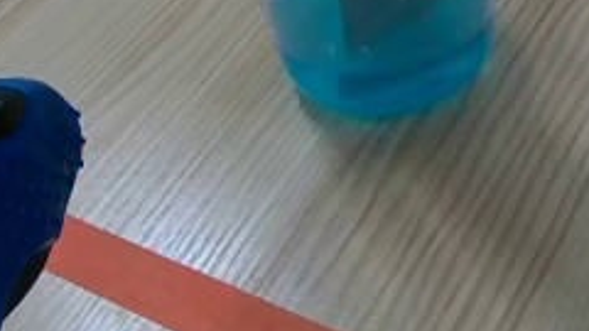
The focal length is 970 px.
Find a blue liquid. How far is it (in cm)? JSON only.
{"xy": [418, 62], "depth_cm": 30.8}
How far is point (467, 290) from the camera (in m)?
0.276
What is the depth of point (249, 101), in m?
0.341
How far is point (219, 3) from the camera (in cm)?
38.3
